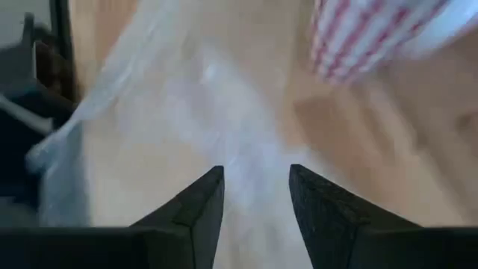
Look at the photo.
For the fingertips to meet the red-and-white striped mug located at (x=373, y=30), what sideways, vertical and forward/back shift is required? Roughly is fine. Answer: 77 millimetres right, 65 millimetres up and 75 millimetres forward.
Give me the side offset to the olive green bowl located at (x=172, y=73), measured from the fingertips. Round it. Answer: This image doesn't seem to have an olive green bowl in it.
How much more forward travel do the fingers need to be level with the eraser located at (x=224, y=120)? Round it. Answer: I can't see the eraser here.
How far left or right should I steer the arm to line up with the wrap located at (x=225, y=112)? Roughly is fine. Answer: Probably 23 millimetres left.
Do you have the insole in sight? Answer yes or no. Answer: no
